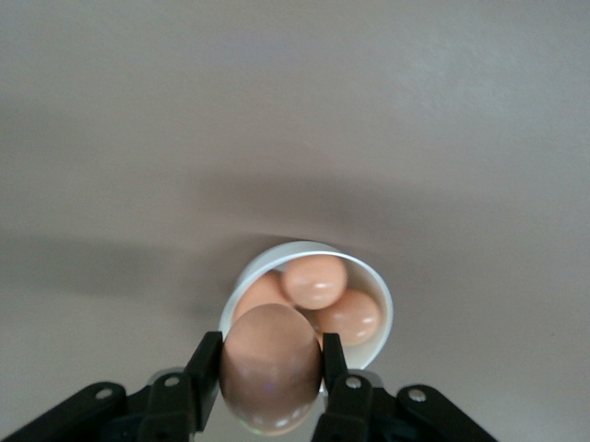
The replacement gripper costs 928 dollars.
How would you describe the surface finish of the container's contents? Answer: Smooth and slightly shiny
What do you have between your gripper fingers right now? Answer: A brown egg
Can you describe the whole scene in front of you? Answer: My black gripper fingers are holding a brown egg in front of a white, round container. More brown eggs are inside the container, which sits on a plain, light greyish-beige surface with soft shadows across it.
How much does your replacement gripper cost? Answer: 928 dollars
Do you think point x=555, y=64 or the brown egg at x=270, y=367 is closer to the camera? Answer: It's the brown egg at x=270, y=367.
